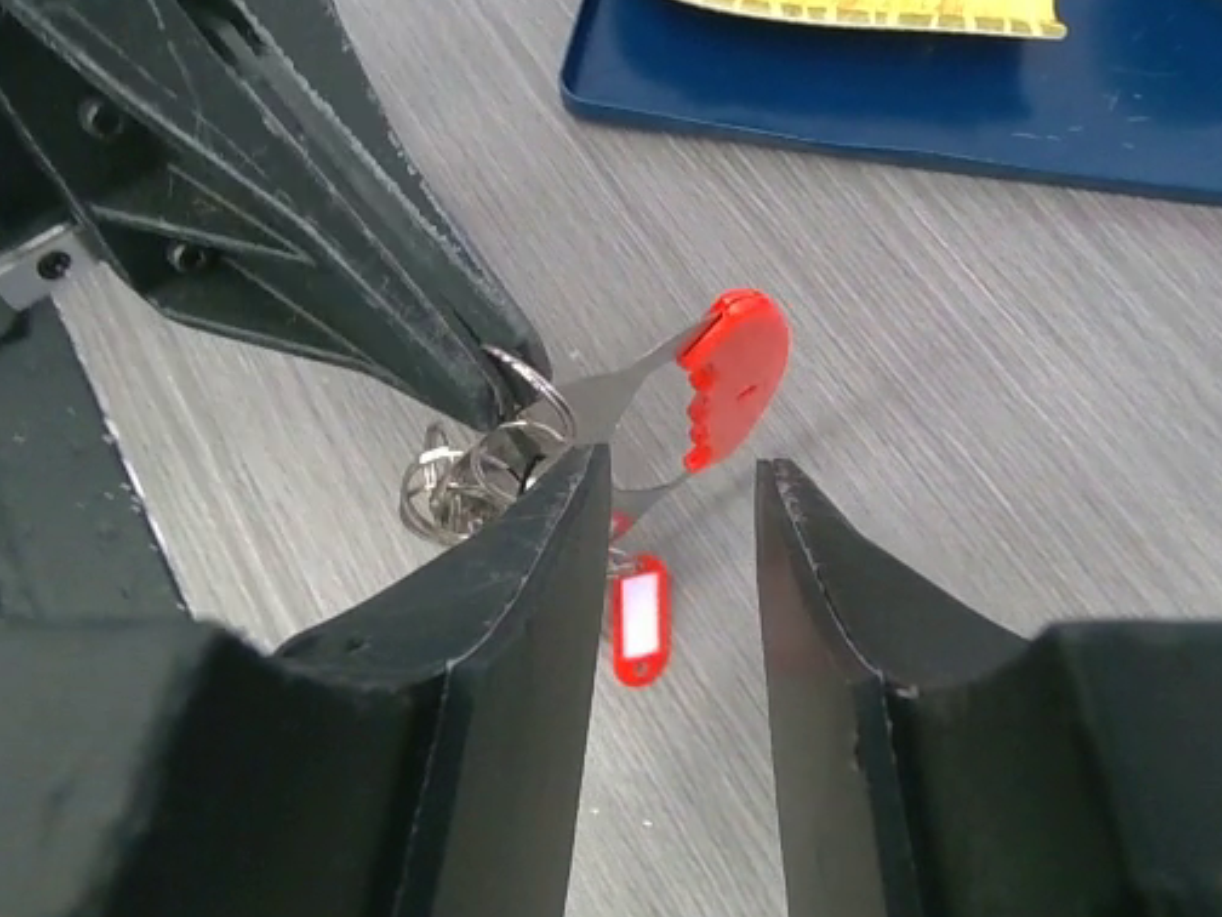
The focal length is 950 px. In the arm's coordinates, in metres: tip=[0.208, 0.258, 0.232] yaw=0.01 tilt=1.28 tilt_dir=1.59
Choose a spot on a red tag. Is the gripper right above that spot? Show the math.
Red tag: pixel (636, 622)
Where the gripper would land: (704, 644)
Offset right in the image ≈ -0.024 m
Offset up in the image ≈ 0.006 m
Image right, in the arm's axes = (cos(yaw), sin(yaw)) = (cos(0.01), sin(0.01)) = (1.000, 0.010)
Image up, in the arm's axes = (-sin(yaw), cos(yaw)) = (-0.010, 1.000)
Move = offset right × image right + offset up × image up = -0.024 × (1.000, 0.010) + 0.006 × (-0.010, 1.000) = (-0.024, 0.006) m
Target = tip + move = (0.208, 0.258) + (-0.024, 0.006) = (0.184, 0.264) m
Length of the move = √((-0.024)² + 0.006²) = 0.025 m
Lined up (within 0.02 m)? 0.025 ≥ 0.02, so no
